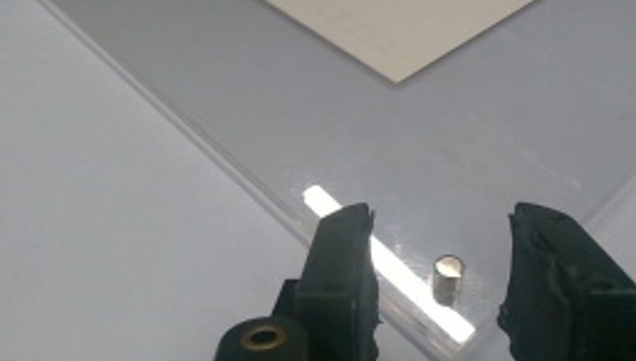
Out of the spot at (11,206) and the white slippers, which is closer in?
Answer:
No white slippers in view
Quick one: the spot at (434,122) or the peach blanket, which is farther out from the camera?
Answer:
Peach blanket not visible
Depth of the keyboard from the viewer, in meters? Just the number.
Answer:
Can't see any keyboard
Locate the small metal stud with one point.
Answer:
(446,278)
